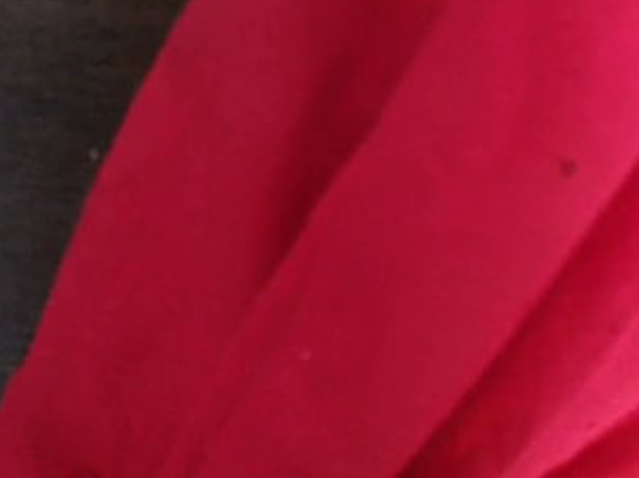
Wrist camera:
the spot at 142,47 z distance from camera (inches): 3.0
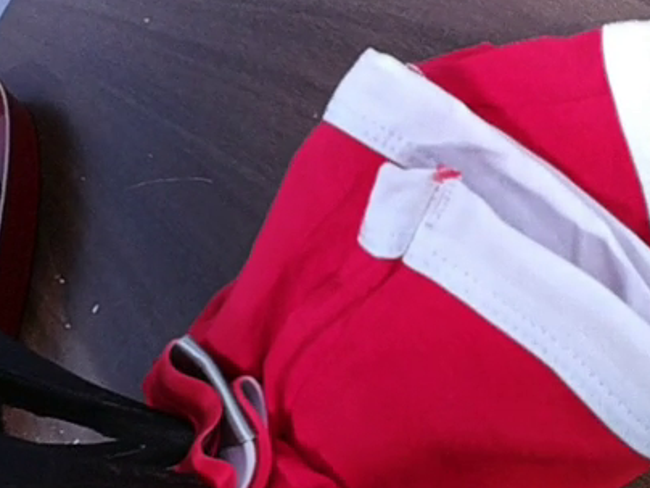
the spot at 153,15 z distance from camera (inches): 10.2
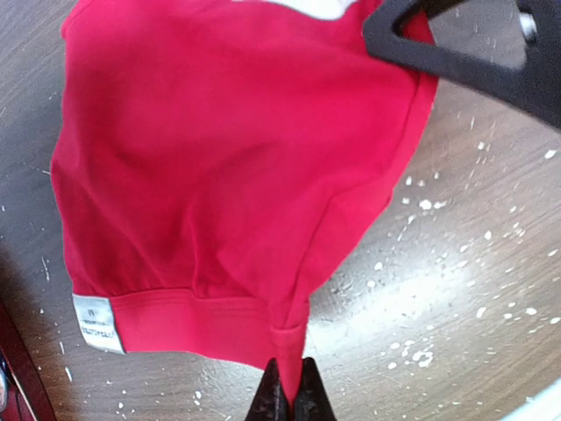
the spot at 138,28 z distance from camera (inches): 4.9
